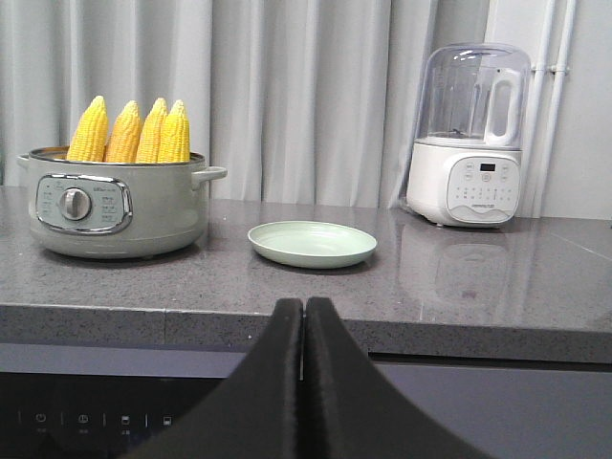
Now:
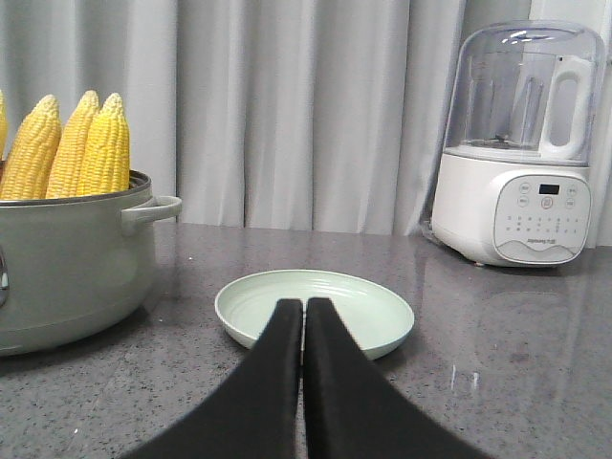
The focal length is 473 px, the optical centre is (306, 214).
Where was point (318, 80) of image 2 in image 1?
[319, 87]
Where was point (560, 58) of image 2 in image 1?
[498, 70]
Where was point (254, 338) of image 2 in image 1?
[274, 250]
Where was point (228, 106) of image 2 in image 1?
[249, 107]
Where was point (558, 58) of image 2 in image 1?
[497, 70]
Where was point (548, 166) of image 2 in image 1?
[488, 150]
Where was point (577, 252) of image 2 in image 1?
[511, 215]
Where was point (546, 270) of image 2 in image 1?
[490, 229]
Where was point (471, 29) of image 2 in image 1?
[437, 46]
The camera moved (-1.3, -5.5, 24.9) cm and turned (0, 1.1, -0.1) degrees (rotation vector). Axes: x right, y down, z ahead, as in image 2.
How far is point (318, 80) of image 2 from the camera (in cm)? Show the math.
Same point in image 1: (319, 87)
Lens distortion: small
With the camera's turn undone = (319, 87) rotated by (0, -1.1, 0.1) degrees = (310, 87)
Parallax in x = 310 - 318 = -8 px, too small to triangulate
Depth by eye: about 83.3 cm
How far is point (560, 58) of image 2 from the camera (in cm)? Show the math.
Same point in image 1: (498, 70)
Lens distortion: small
With the camera's turn undone = (498, 70) rotated by (0, -1.1, 0.1) degrees = (488, 71)
Parallax in x = 488 - 560 = -72 px
Pixels from centre = 488 - 306 = 182 px
Depth = (focal length * move right - pixels from centre * move ahead) / parallax = (473 * (-1.3) - 182 * 24.9) / (-72) = (-614.9 - 4531.8) / (-72) = -5146.7 / (-72) = 71.5 cm
